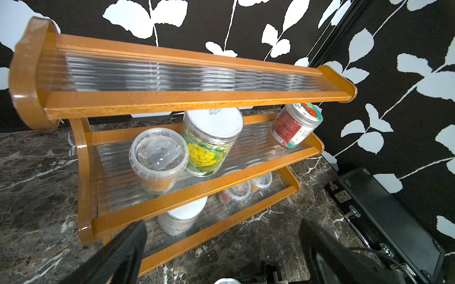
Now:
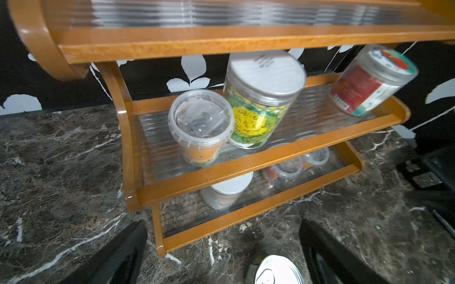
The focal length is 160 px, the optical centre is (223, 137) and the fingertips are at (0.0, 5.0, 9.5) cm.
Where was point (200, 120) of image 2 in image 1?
[158, 155]
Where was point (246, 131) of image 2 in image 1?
[199, 162]
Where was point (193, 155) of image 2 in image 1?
[151, 185]
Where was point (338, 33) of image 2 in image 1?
[260, 98]
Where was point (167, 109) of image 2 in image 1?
[128, 140]
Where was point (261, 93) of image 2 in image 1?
[209, 136]
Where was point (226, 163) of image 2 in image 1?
[182, 190]
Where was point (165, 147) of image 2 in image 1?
[123, 177]
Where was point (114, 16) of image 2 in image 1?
[90, 79]
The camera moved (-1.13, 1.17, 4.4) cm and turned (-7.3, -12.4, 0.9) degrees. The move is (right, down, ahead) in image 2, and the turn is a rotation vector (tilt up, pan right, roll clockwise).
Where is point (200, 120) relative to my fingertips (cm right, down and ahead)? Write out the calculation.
Match in image 1: (158, 155)
Lens distortion: small, but non-square pixels can throw off triangulation
Depth ≈ 16.4 cm
Right of the camera = (x − centre x) × depth ÷ focal length = (200 − 223) × 16.4 ÷ 160 = -2.4 cm
Down from the camera = (y − centre y) × depth ÷ focal length = (120 − 137) × 16.4 ÷ 160 = -1.7 cm
Offset = (right, down, depth) − fingertips = (-2.4, -1.7, 16.4) − (0.0, 5.0, 9.5) = (-2.4, -6.7, 6.9) cm
Between the fingers? no
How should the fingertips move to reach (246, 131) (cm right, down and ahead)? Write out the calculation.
Match in image 1: (199, 162)
Lens distortion: small
Corrected for the turn = (199, 162) rotated by (7.3, 12.4, -0.9) degrees = (234, 141)
Disparity in x = 234 − 246 = -12 px
Pixels from centre = 234 − 223 = 11 px
Depth = (focal length × move right − pixels from centre × move ahead) ÷ disparity = (160 × (-1.13) − 11 × 4.4) ÷ (-12) = (-180.8 − 48.4) ÷ (-12) = -229.2 ÷ (-12) = 19.1 cm
Right of the camera = (x − centre x) × depth ÷ focal length = (246 − 223) × 19.1 ÷ 160 = 2.7 cm
Down from the camera = (y − centre y) × depth ÷ focal length = (131 − 137) × 19.1 ÷ 160 = -0.7 cm
Offset = (right, down, depth) − fingertips = (2.7, -0.7, 19.1) − (0.0, 5.0, 9.5) = (2.7, -5.7, 9.6) cm
Between the fingers? no
